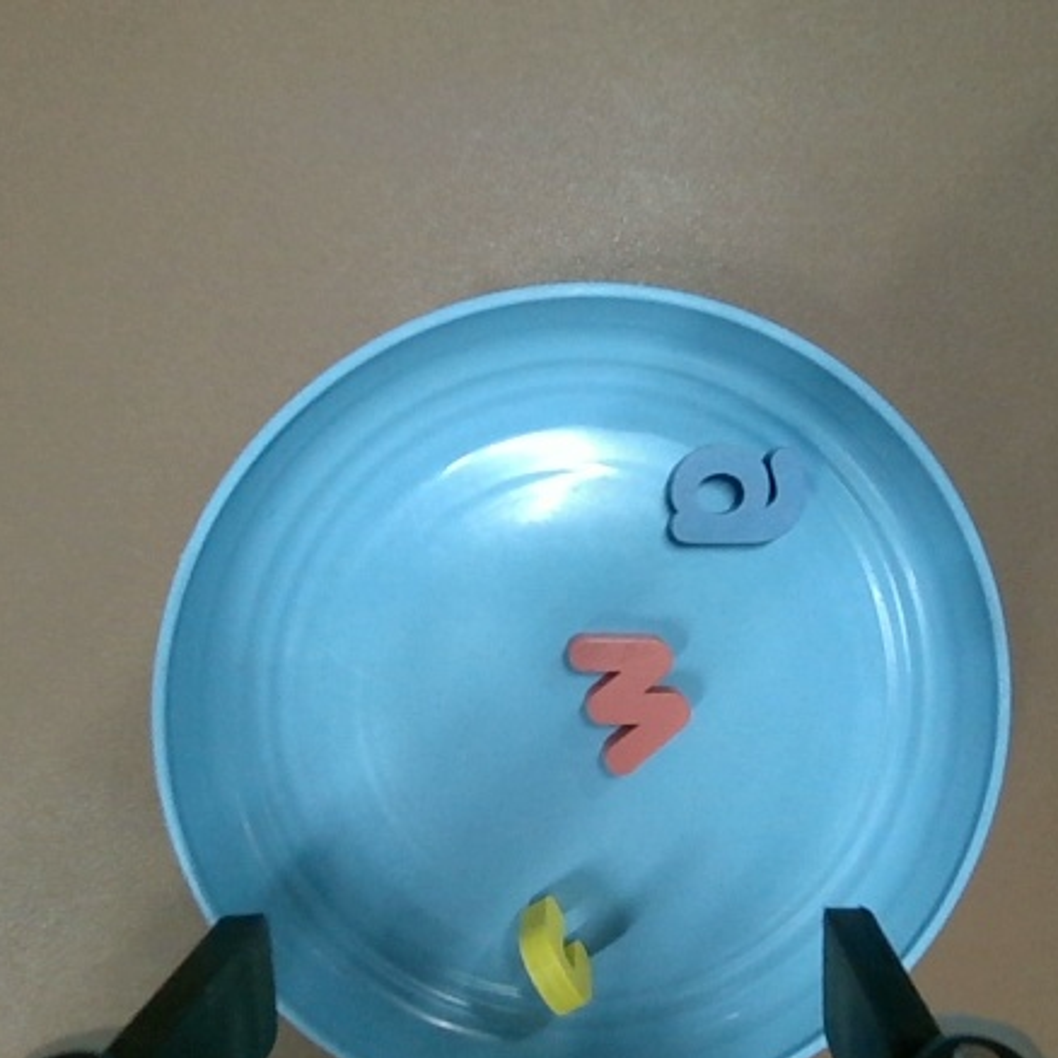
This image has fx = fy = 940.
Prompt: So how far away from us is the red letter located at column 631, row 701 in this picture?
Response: 9 in

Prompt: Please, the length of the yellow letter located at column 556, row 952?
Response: 1 in

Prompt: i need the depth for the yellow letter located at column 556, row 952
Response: 9 in

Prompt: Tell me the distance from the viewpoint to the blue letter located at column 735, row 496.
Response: 9 in

